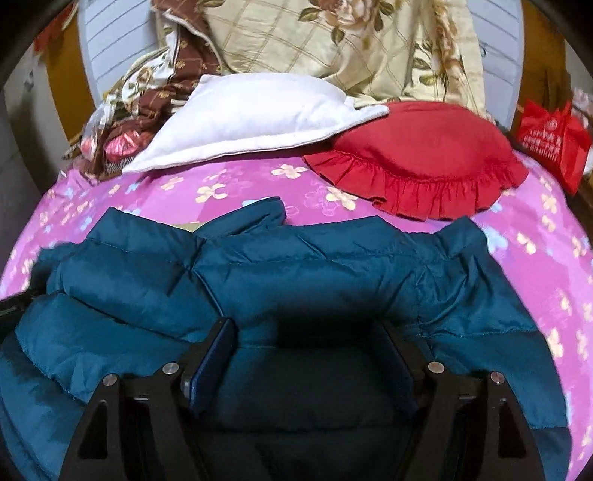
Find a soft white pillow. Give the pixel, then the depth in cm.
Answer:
[252,117], 31.4 cm

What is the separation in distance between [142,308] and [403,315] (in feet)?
0.470

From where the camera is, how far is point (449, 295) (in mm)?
110

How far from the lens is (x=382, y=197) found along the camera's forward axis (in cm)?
23.4

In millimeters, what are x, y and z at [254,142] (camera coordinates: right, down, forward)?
(-61, -144, 312)

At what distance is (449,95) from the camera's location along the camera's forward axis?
383mm

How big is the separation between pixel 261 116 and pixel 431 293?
1.057 feet

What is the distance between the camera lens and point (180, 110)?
0.382 metres

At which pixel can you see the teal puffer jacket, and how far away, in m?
(316, 266), 0.118 m

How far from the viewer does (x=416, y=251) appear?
13.6 centimetres

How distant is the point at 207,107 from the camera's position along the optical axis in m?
0.349

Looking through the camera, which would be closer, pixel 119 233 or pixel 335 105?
pixel 119 233

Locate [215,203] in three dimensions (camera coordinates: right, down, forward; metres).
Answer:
(-0.099, -0.046, 0.269)

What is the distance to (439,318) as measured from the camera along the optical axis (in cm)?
10.6

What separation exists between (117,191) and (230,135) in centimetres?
25.7

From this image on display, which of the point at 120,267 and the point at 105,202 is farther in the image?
the point at 105,202

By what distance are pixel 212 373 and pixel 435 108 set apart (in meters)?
0.416

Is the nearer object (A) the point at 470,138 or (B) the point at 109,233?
(B) the point at 109,233

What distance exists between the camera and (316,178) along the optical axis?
11.15 inches
